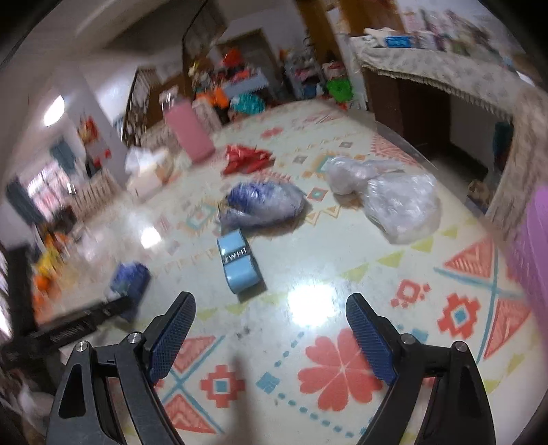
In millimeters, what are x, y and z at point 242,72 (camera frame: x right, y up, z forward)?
(-384, 2267, 2249)

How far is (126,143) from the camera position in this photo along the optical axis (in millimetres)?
2570

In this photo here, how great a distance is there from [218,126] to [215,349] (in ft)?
3.05

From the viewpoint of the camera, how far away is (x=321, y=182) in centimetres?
22.7

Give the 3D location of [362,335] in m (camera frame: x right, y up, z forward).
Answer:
(0.045, -0.049, 0.087)

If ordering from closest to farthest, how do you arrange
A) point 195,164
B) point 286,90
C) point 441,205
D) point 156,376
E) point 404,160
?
point 156,376 → point 441,205 → point 404,160 → point 195,164 → point 286,90

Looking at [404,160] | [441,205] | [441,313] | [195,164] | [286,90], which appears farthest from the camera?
[286,90]

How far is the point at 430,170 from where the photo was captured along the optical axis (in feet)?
0.58

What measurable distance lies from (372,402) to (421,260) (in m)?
0.10

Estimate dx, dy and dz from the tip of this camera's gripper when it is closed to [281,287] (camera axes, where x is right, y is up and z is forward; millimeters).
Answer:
(7, -3, 29)

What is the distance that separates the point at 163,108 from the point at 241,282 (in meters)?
0.44

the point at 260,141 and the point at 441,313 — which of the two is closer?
the point at 441,313

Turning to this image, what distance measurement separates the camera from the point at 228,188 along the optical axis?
0.30 meters

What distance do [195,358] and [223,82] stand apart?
3.23 meters

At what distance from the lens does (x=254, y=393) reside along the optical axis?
10.8 cm

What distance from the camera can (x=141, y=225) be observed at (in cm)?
35.0

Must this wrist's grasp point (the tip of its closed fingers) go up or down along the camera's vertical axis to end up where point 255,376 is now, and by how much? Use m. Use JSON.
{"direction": "down", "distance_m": 0.057}

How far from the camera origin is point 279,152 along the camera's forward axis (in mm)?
320

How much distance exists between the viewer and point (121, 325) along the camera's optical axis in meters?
0.19

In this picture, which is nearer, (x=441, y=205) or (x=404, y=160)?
(x=441, y=205)

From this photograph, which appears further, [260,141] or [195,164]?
[195,164]

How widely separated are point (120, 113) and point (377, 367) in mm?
5280

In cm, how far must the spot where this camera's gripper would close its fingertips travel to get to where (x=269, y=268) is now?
4.6

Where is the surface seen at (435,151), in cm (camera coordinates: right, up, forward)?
(130.5, 67.1, 117.1)

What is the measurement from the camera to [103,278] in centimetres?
28.4

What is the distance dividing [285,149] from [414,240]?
24.9cm

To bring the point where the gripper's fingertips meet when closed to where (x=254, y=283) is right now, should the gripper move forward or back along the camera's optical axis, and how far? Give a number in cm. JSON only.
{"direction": "forward", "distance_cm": 2.9}
